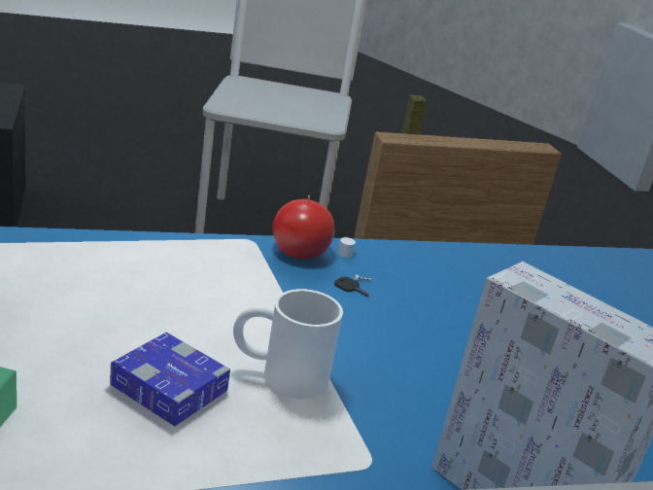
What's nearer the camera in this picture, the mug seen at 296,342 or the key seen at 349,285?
the mug
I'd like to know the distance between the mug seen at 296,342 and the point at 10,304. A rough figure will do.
32 cm
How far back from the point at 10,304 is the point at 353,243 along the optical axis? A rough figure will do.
22 cm
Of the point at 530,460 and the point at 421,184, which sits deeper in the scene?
the point at 421,184
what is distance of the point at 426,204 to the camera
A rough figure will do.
243 cm
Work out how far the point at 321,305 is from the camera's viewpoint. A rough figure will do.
81 cm
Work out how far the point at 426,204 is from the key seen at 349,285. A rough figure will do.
147 cm
